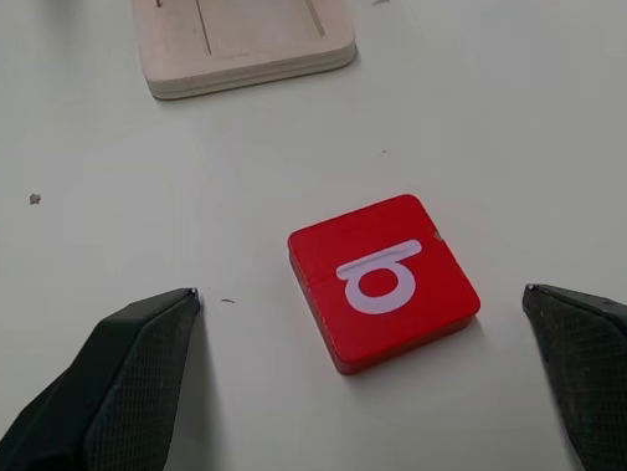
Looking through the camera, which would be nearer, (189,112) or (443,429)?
(443,429)

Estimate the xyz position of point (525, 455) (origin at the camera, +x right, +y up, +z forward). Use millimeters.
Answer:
(42, -43, 94)

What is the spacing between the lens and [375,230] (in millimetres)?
106

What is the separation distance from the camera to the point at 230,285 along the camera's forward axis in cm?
11.3

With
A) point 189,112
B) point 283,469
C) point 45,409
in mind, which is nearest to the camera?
point 45,409

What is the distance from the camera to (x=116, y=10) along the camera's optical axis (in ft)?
0.553

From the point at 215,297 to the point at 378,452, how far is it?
0.048 metres

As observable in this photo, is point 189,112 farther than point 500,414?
Yes

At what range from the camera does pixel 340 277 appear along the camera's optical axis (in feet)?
0.329

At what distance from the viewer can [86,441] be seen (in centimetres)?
5.6

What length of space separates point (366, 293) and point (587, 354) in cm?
4.0

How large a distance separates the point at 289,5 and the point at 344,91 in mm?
38

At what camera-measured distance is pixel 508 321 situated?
0.355 ft

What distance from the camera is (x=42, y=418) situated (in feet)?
0.193

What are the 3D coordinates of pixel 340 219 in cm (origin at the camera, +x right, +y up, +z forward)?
(0.6, 0.3, 10.8)

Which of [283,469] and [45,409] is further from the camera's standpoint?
[283,469]

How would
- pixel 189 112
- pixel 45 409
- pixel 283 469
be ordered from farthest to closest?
pixel 189 112 → pixel 283 469 → pixel 45 409

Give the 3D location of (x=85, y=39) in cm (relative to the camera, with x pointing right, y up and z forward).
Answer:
(-7.5, 6.4, 16.2)

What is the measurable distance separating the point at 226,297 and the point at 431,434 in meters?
0.052

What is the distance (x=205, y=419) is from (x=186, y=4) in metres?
0.129

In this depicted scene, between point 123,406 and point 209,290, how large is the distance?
0.159 feet

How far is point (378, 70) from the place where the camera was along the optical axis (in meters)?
0.154

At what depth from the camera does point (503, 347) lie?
0.346 ft
